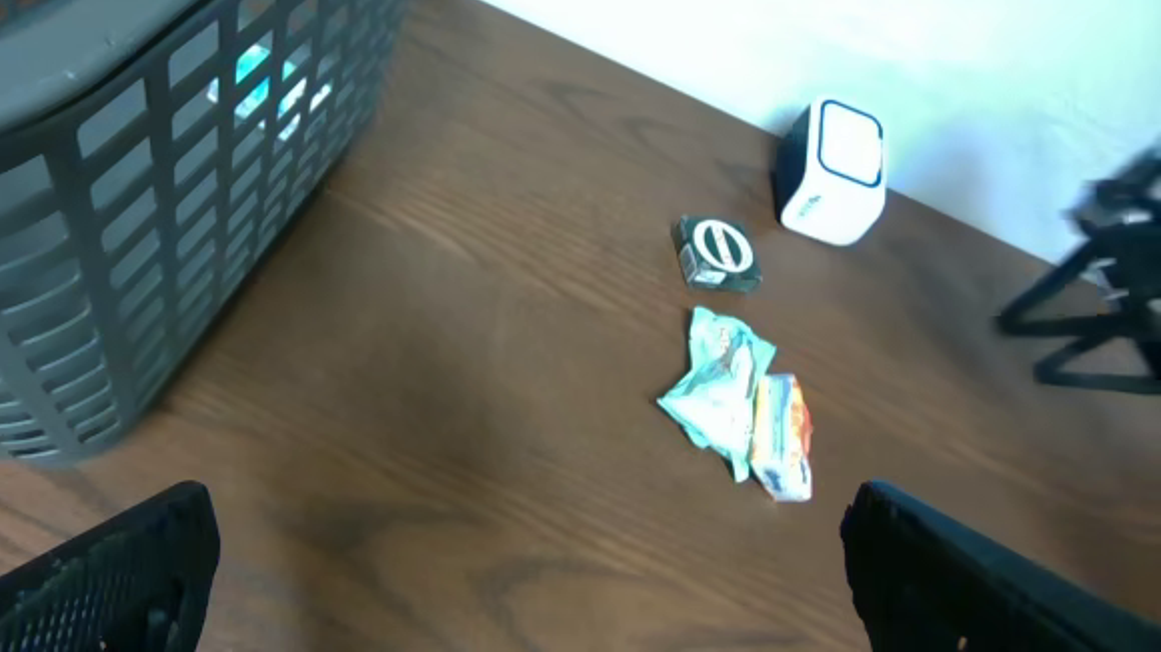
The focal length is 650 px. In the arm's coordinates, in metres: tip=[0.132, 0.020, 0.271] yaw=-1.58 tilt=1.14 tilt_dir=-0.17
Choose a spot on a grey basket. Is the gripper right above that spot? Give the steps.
Grey basket: pixel (113, 145)
Going straight down, the gripper lands: below the image
Gap right in the image ≈ -0.101 m
Gap up in the image ≈ 0.109 m
Image right, in the arm's axes = (cos(yaw), sin(yaw)) = (cos(-1.58), sin(-1.58)) = (-0.009, -1.000)
Image up, in the arm's axes = (-sin(yaw), cos(yaw)) = (1.000, -0.009)
Move = gap right * image right + gap up * image up = -0.101 * (-0.009, -1.000) + 0.109 * (1.000, -0.009) = (0.110, 0.100) m
Goal = tip + move = (0.132, 0.020) + (0.110, 0.100) = (0.242, 0.120) m
Length of the move = sqrt(0.110^2 + 0.100^2) = 0.149 m
Lined up (within 0.02 m)? 0.149 >= 0.02, so no
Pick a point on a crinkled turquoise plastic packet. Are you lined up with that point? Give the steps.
Crinkled turquoise plastic packet: pixel (709, 401)
Going straight down, the gripper lands: below the image
Gap right in the image ≈ 0.217 m
Gap up in the image ≈ 0.182 m
Image right, in the arm's axes = (cos(yaw), sin(yaw)) = (cos(-1.58), sin(-1.58)) = (-0.009, -1.000)
Image up, in the arm's axes = (-sin(yaw), cos(yaw)) = (1.000, -0.009)
Move = gap right * image right + gap up * image up = 0.217 * (-0.009, -1.000) + 0.182 * (1.000, -0.009) = (0.180, -0.219) m
Goal = tip + move = (0.132, 0.020) + (0.180, -0.219) = (0.312, -0.199) m
Length of the move = sqrt(0.180^2 + (-0.219)^2) = 0.283 m
Lined up (within 0.02 m)? 0.283 >= 0.02, so no
